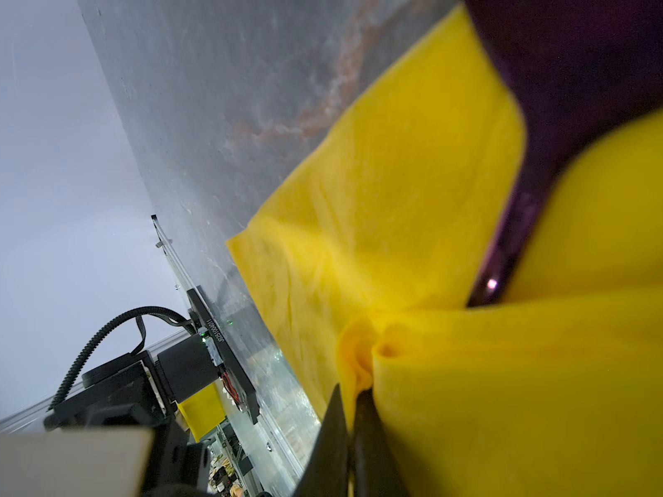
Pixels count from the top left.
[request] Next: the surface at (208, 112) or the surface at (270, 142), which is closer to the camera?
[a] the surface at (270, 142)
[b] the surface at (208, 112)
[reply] [a]
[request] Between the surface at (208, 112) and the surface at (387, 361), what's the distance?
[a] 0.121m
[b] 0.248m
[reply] [a]
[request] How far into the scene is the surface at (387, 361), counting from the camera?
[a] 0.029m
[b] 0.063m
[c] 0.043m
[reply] [b]
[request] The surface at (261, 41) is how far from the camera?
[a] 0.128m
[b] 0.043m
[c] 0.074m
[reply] [c]
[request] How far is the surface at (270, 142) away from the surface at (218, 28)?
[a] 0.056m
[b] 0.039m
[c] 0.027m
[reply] [b]
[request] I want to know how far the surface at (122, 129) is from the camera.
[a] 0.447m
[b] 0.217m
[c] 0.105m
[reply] [a]
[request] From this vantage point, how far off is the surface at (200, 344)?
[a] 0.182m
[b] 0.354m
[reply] [b]
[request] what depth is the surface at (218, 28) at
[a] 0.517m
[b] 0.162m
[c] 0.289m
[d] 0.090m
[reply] [d]
